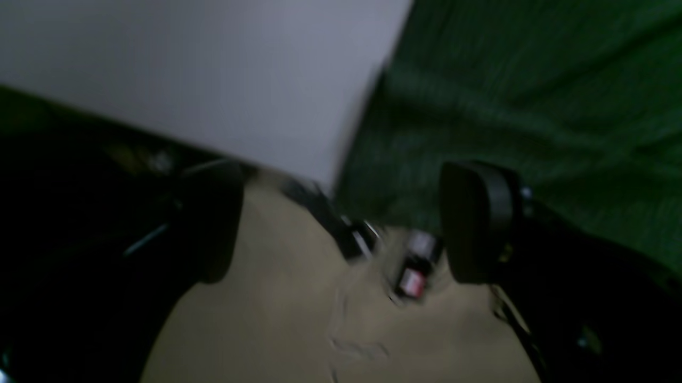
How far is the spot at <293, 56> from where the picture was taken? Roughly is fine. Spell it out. fourteen centimetres
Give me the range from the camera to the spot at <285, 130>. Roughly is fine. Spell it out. sixteen centimetres
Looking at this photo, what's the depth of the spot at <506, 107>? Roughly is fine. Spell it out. fifteen centimetres
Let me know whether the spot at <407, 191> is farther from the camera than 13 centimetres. yep
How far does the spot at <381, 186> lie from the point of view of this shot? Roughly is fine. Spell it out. sixteen centimetres
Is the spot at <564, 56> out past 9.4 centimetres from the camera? yep
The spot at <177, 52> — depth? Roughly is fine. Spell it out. fourteen centimetres
